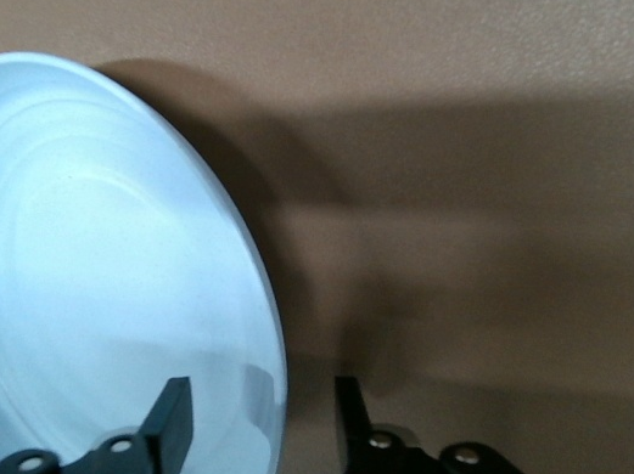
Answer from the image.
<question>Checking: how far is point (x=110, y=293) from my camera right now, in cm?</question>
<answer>It's roughly 18.9 centimetres from the lens.</answer>
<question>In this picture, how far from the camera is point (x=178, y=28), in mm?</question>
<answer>Looks like 150 millimetres.</answer>
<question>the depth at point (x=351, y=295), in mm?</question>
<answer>153 millimetres or so.</answer>
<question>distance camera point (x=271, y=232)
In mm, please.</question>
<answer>Looks like 158 millimetres.</answer>
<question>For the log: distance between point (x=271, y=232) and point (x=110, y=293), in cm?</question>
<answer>Just about 8.1 centimetres.</answer>
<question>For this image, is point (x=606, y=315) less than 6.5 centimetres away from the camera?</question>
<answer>No</answer>
